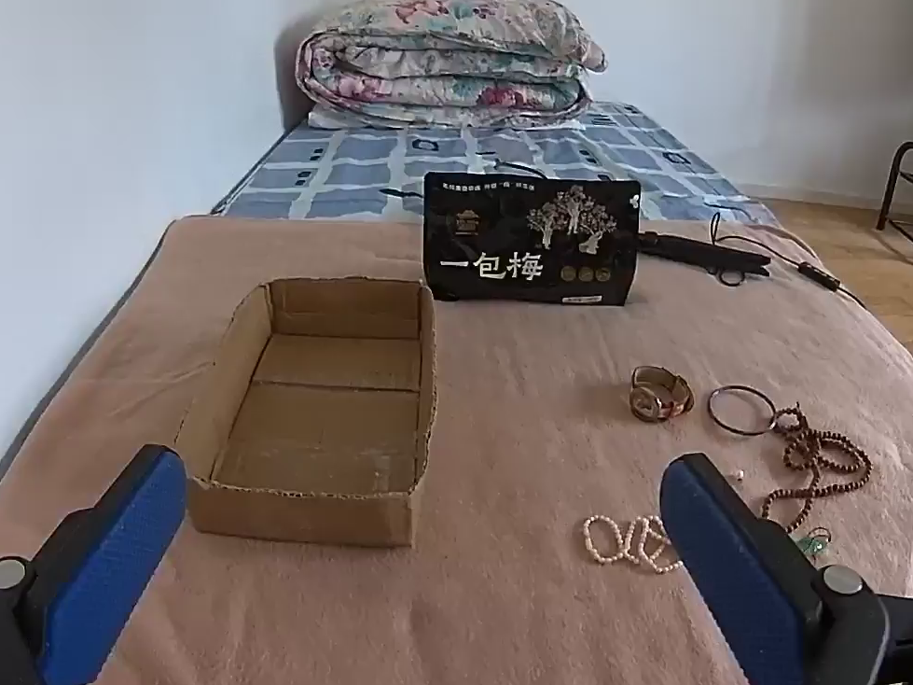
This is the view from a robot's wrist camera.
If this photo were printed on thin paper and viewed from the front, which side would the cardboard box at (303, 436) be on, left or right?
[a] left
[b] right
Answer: [a]
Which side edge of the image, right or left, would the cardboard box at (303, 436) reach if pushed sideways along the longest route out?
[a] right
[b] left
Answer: [a]
